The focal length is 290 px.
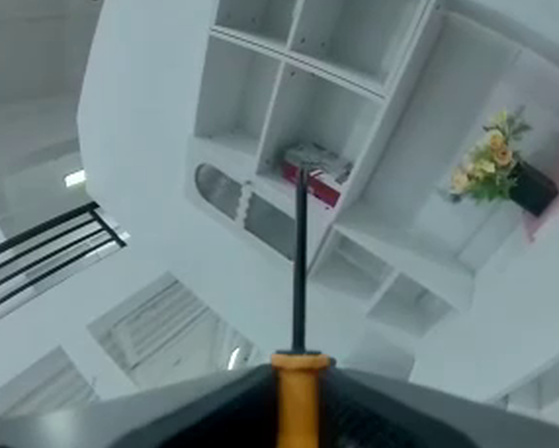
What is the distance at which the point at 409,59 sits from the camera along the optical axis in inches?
23.65

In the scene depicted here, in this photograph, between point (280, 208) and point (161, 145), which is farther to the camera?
point (161, 145)

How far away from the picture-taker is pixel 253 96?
118.2 cm

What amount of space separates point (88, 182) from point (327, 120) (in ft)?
8.516

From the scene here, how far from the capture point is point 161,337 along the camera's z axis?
3141 millimetres

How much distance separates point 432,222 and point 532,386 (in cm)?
63.0

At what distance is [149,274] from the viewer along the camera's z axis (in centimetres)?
224.4

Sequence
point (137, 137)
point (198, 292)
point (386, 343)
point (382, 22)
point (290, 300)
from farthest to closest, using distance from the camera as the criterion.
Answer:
point (198, 292)
point (137, 137)
point (290, 300)
point (386, 343)
point (382, 22)

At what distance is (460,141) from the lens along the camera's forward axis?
0.802 meters

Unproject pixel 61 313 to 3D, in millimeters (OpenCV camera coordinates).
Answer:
(-1537, 619, 1795)

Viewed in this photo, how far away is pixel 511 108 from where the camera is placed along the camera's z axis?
2.212 feet

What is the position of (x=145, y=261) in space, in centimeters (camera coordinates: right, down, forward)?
(-109.6, 30.0, 231.9)

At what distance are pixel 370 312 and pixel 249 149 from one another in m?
0.783

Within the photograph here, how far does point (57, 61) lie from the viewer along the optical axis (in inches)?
130.74

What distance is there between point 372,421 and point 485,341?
0.706 m

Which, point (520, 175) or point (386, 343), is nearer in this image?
point (520, 175)

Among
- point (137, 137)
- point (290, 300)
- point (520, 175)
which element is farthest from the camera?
point (137, 137)

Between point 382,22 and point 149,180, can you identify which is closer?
point 382,22

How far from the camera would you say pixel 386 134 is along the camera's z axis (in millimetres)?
861

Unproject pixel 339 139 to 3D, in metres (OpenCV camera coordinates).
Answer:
(0.215, -0.309, 1.040)

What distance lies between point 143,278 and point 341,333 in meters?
1.574

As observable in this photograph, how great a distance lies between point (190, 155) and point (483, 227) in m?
1.130

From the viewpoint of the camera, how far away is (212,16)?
847 millimetres
